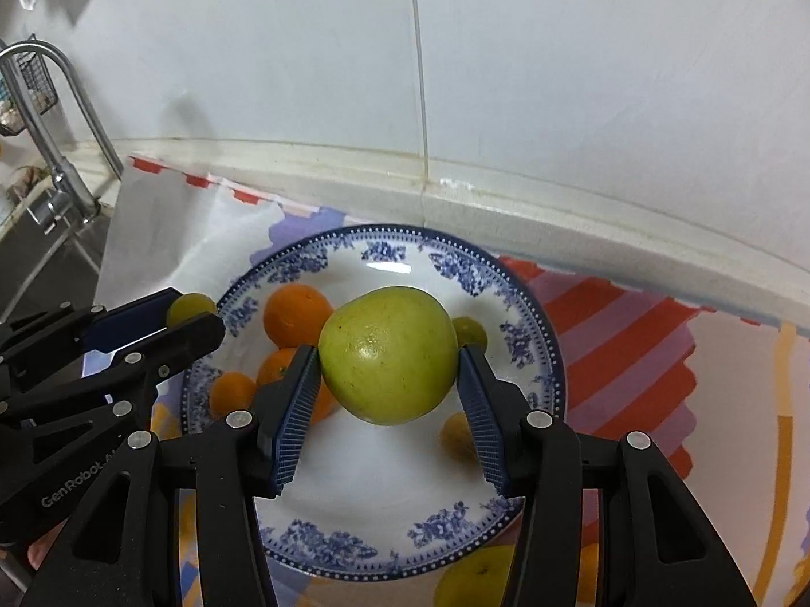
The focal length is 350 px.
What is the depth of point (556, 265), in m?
0.213
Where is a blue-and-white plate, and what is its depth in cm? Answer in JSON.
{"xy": [375, 504], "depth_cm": 13.9}
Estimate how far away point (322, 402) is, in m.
0.160
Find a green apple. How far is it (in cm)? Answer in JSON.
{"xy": [388, 347], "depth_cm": 9.9}
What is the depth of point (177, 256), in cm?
27.2
